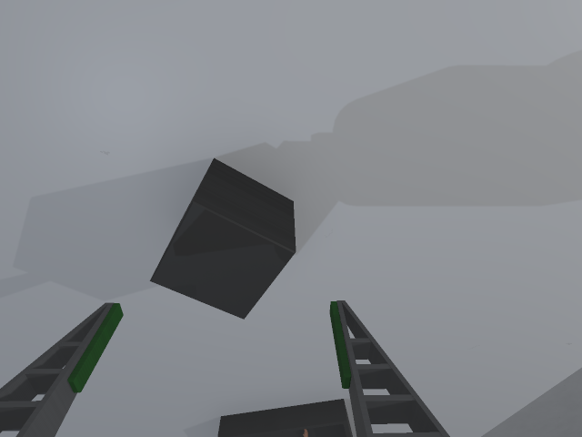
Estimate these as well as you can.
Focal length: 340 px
So which is further, the block at column 229, row 242 or the point at column 552, row 148?
point at column 552, row 148
Find out if the point at column 123, row 434 is farther than 8 in from the camera
Yes
what depth is the point at column 135, row 86 at
(Unit: inches) Leave out the unit.
6.5
what is distance of the point at column 353, row 278 to the camera
(Unit: inches) Leave out the unit.
9.1
Is the point at column 260, row 10 farther from the camera than the point at column 156, row 339, or is it the other way around?
point at column 156, row 339
If you stretched a string from the point at column 437, row 62 straight to the block at column 229, row 242, how long would it be (inches)? Leave out the unit.
5.2
how about the point at column 437, row 62, is it farther than 3.7 in from the camera
Yes
